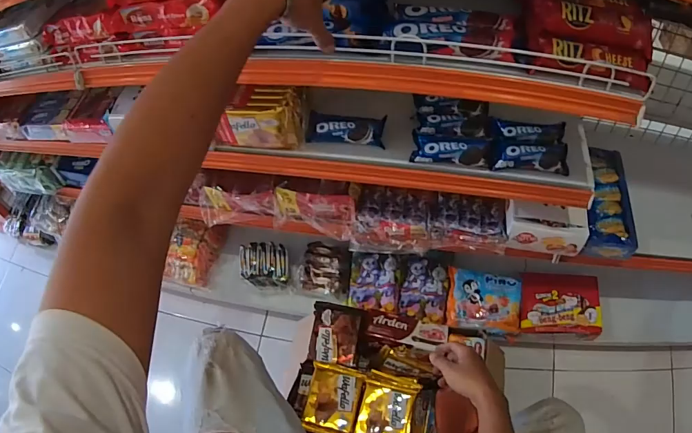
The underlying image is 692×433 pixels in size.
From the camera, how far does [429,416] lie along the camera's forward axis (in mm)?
724

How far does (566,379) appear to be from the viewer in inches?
38.08

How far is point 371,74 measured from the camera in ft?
1.67

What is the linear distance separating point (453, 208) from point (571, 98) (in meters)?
0.36

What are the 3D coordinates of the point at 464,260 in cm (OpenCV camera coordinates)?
(29.9, 11.3, 104.0)

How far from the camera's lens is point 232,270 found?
44.09 inches

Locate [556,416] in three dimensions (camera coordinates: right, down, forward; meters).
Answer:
(0.312, 0.308, 0.536)

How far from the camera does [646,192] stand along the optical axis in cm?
83.2

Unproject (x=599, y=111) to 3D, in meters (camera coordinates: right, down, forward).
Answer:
(0.330, -0.139, 0.473)

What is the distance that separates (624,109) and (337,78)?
38.2 centimetres

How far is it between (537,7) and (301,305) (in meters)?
0.83

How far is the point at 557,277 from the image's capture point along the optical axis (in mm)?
962

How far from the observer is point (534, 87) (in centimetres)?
47.7

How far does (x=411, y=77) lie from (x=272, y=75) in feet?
0.59

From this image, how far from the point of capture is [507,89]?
0.49 metres

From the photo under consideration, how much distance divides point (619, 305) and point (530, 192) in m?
0.55

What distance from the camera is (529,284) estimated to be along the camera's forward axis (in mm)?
961
